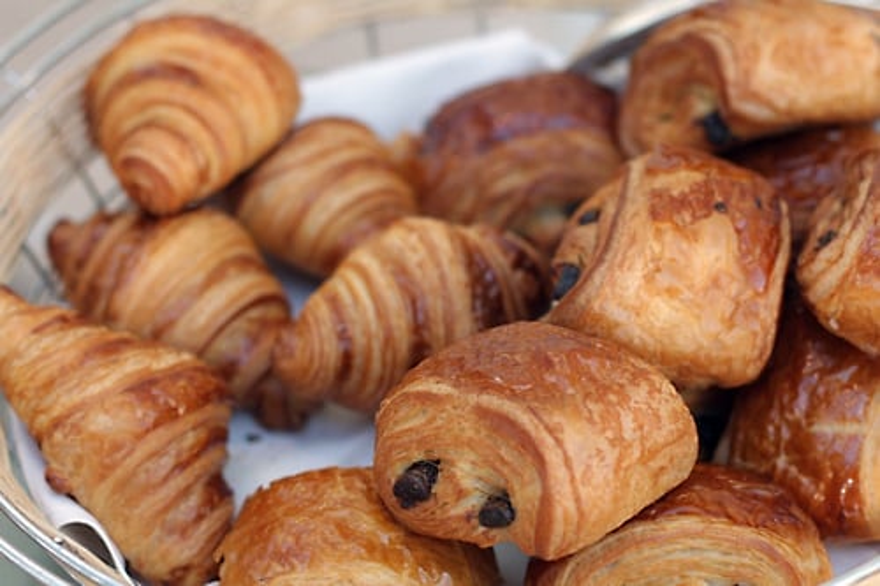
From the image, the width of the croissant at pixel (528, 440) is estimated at 6.2 cm.
